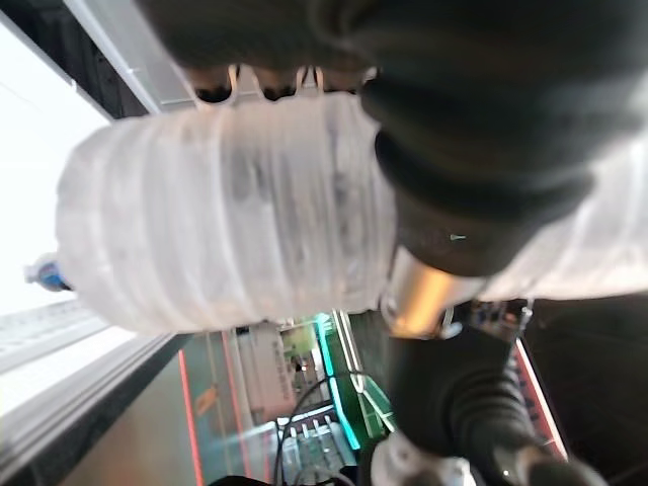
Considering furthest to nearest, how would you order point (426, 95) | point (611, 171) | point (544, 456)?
point (544, 456) → point (611, 171) → point (426, 95)

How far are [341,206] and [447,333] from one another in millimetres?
85

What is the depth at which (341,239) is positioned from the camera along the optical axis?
93 millimetres

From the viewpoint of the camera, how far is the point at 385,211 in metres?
0.089

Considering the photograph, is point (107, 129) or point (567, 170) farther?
point (107, 129)

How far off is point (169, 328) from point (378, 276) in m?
0.072

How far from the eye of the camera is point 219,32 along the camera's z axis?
65 mm

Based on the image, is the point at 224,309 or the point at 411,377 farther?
the point at 411,377

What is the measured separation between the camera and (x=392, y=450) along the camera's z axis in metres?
0.182

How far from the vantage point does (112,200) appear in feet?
0.294

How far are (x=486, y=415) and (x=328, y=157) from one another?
0.132 m

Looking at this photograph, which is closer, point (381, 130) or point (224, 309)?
point (381, 130)

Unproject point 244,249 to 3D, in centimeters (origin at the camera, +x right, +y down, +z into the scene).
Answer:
(-2.5, -0.3, 9.3)

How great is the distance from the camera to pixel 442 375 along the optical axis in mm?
154

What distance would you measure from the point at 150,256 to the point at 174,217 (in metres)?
0.014

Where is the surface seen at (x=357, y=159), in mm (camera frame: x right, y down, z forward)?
(7, -28, 88)

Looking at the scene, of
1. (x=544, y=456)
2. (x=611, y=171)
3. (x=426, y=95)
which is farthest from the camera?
(x=544, y=456)

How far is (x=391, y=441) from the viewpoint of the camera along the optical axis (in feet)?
0.605

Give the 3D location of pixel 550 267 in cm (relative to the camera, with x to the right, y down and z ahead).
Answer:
(6.6, 0.2, 9.6)

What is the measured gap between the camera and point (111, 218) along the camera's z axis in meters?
0.090

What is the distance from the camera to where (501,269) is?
85mm

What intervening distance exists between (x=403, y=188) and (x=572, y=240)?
0.198 feet

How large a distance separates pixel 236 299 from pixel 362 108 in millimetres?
65
